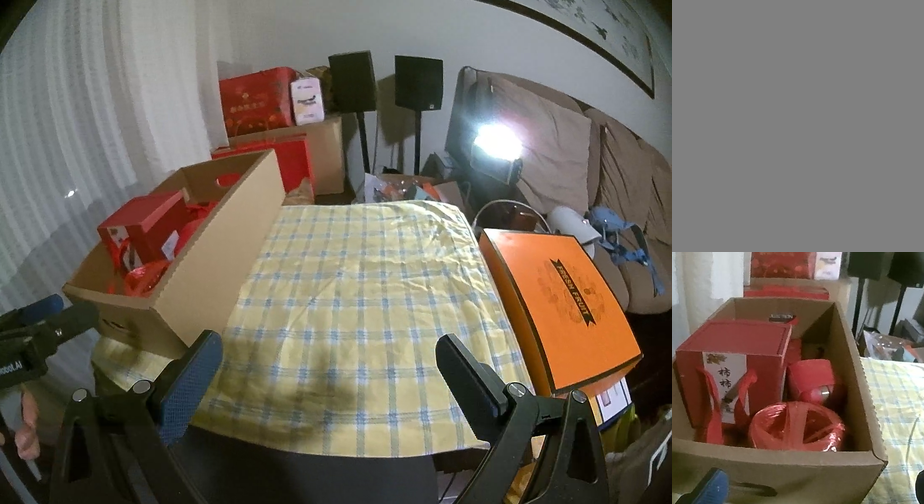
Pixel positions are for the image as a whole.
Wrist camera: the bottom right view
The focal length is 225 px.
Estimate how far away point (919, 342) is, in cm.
100.7
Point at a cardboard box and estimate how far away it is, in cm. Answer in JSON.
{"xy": [736, 474], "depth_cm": 17.0}
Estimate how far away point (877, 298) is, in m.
1.127
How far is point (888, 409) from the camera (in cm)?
38.2
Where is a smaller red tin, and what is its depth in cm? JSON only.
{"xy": [816, 383], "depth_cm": 27.0}
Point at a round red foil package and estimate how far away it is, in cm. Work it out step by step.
Pixel: (796, 432)
Edges: (750, 424), (845, 427)
Apparent span = √((845 − 750)² + (427 − 424)²) = 95 px
Real span ≈ 9.2 cm
Distance = focal length × real span / apparent span = 225 × 9.2 / 95 = 21.8 cm
